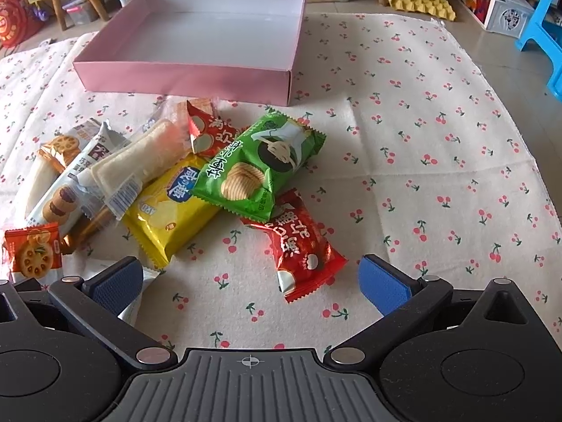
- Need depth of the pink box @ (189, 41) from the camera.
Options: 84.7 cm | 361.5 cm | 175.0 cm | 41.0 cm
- 41.0 cm
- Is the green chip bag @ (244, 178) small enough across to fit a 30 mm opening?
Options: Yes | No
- No
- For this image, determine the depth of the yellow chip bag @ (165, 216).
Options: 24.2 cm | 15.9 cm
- 24.2 cm
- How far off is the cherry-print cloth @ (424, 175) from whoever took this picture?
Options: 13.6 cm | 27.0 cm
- 27.0 cm
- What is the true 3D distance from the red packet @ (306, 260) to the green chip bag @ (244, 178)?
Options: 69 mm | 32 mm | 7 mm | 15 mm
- 69 mm
